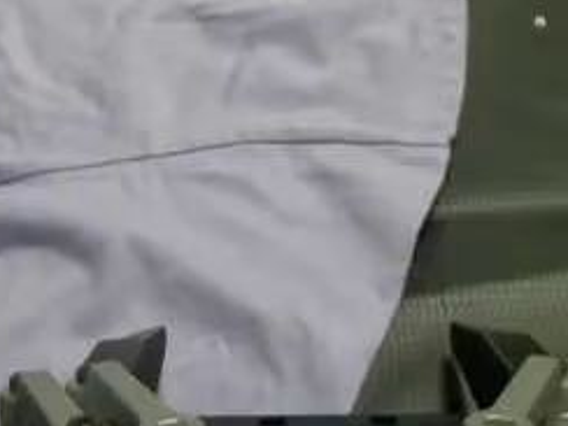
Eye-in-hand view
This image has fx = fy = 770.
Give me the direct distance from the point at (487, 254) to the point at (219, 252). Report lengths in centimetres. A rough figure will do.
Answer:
9 cm
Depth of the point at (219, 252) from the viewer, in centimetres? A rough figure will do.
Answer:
27 cm
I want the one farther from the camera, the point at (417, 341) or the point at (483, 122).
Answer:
the point at (483, 122)
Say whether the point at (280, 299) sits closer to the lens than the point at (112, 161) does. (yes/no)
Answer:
yes
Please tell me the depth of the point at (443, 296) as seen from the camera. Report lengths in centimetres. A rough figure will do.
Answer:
25 cm
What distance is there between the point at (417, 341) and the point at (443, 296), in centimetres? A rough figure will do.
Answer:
2 cm
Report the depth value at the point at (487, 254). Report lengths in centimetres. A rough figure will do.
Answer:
26 cm
